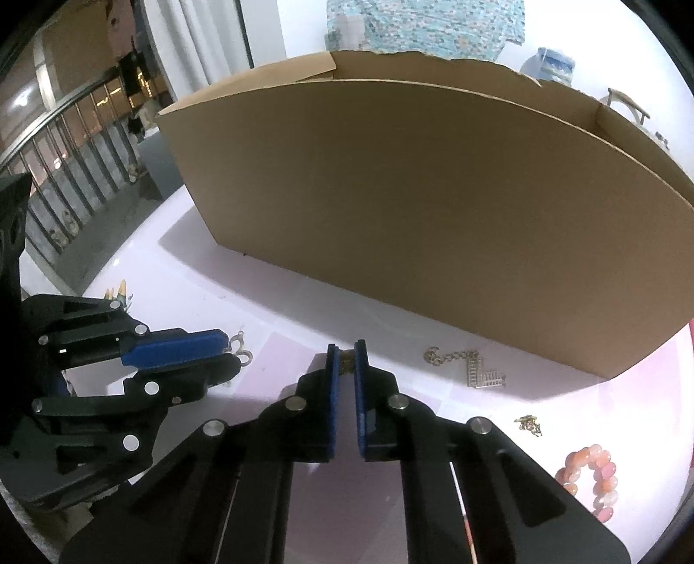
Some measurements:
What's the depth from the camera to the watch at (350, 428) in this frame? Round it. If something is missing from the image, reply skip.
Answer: skip
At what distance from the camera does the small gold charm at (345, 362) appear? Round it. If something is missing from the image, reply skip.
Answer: ~5 in
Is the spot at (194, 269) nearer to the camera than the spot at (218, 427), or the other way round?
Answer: the spot at (218, 427)
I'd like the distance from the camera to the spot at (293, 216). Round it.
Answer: ~5 in
